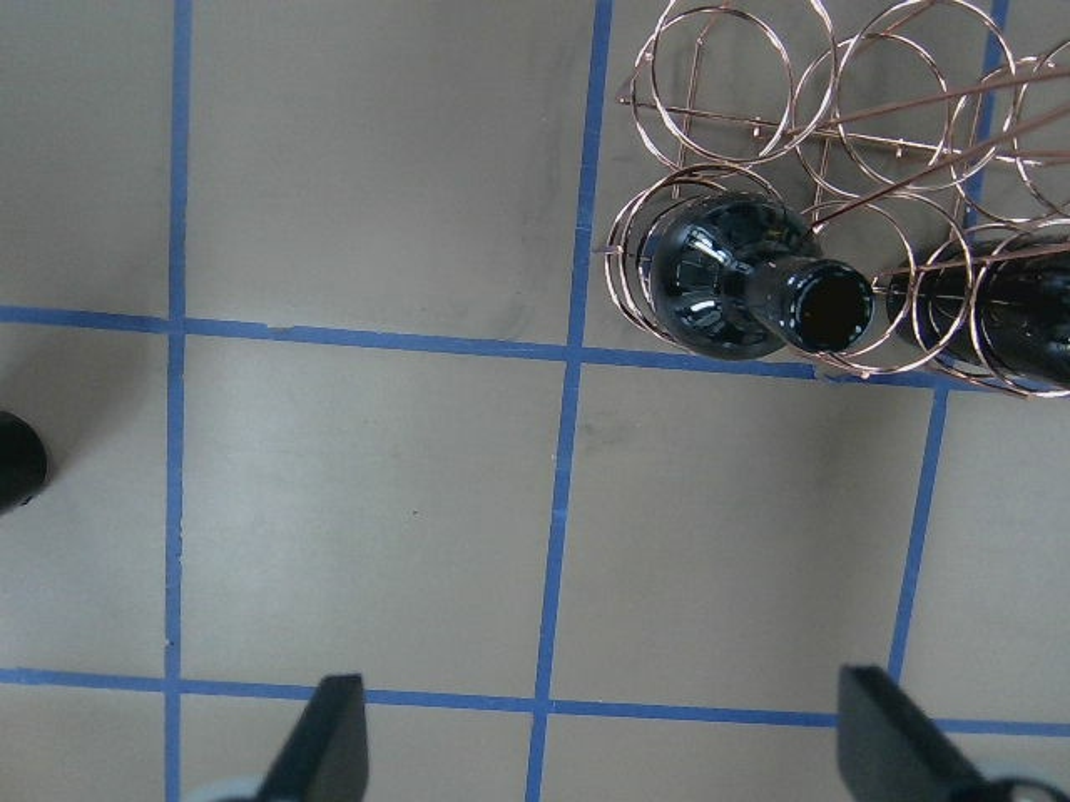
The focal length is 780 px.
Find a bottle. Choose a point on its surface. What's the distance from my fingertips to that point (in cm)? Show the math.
Where the fingertips would meet: pixel (595, 681), depth ≈ 16.0 cm
Bottle: pixel (741, 283), depth ≈ 28.9 cm
Forward = object depth − fingertip depth = 28.9 − 16.0 = 12.9 cm
Right of the fingertips ≈ 6.4 cm
Down from the fingertips ≈ -10.2 cm
Straight-line distance = √(forward² + right² + down²) = √(12.9² + 6.4² + (-10.2)²) = 17.6 cm
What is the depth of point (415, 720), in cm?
52.1
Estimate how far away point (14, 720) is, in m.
0.513
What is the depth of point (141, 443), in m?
0.486
